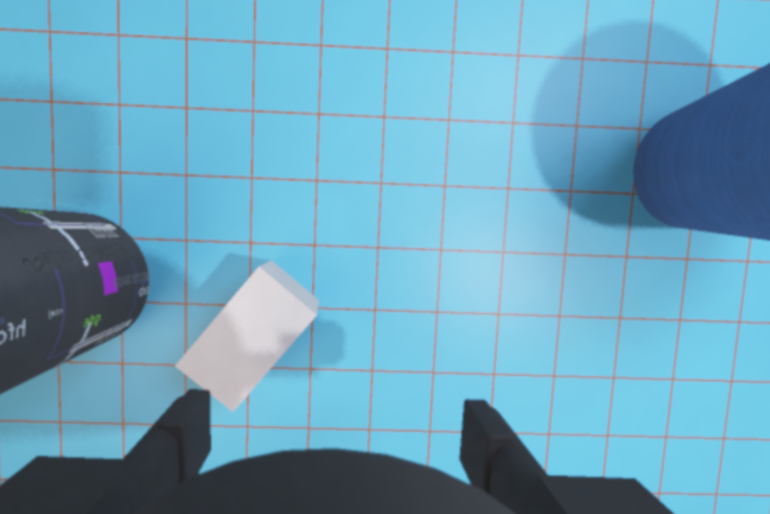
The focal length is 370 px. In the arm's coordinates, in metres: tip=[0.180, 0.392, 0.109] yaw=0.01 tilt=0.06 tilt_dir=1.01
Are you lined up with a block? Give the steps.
Block: at (249, 335)
Going straight down, the gripper lands at: (333, 348)
Gap right in the image ~ -0.037 m
Gap up in the image ~ 0.015 m
Image right, in the arm's axes = (cos(yaw), sin(yaw)) = (cos(0.01), sin(0.01)) = (1.000, 0.010)
Image up, in the arm's axes = (-sin(yaw), cos(yaw)) = (-0.010, 1.000)
Move = gap right * image right + gap up * image up = -0.037 * (1.000, 0.010) + 0.015 * (-0.010, 1.000) = (-0.037, 0.015) m
Target = tip + move = (0.180, 0.392) + (-0.037, 0.015) = (0.143, 0.407) m
Length of the move = sqrt((-0.037)**2 + 0.015**2) = 0.040 m
Lined up (within 0.02 m)? 0.040 >= 0.02, so no
